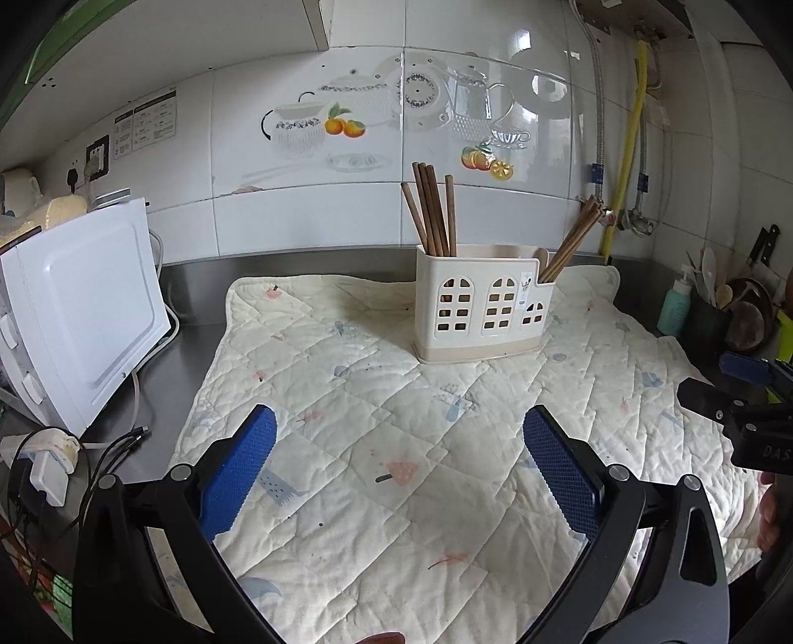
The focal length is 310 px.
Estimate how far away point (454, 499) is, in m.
0.218
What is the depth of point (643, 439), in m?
0.246
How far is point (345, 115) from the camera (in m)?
0.403
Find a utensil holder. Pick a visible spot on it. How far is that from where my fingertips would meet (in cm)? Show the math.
Where the fingertips would meet: pixel (399, 400), depth ≈ 13.1 cm
Utensil holder: pixel (483, 305), depth ≈ 36.7 cm
Ahead = object depth − fingertip depth = 36.7 − 13.1 = 23.6 cm
Right of the fingertips ≈ 10.3 cm
Down from the fingertips ≈ -5.4 cm
Distance = √(ahead² + right² + down²) = √(23.6² + 10.3² + (-5.4)²) = 26.3 cm
